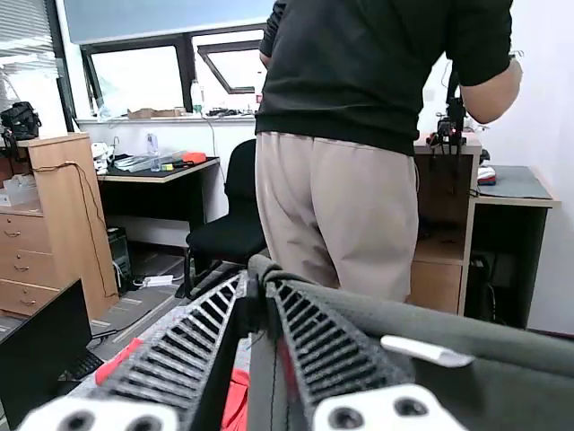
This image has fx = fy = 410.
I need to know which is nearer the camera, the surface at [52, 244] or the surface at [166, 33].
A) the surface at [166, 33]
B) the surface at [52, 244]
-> B
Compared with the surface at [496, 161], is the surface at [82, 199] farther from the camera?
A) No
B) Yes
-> B
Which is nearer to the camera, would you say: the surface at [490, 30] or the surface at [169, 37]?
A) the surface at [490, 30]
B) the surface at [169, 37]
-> A
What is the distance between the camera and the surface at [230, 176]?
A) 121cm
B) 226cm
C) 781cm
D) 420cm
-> B
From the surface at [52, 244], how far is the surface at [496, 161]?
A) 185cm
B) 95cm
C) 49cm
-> A
